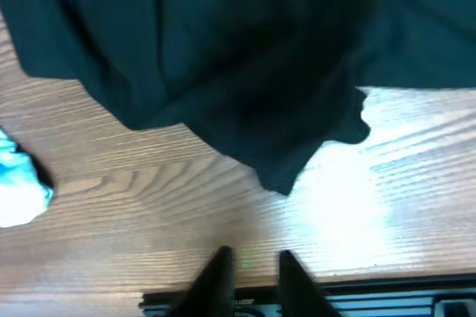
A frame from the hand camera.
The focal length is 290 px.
- What's the hand-relative offset to the black T-shirt seen at (238, 88)? Report lengths in m. Leave out the unit. Positive means right and up and forward.
= -0.015, 0.022, 0.161
- Are my fingertips within 0.8 meters of the blue tee seen at (0, 180)? Answer yes or no.
= Yes
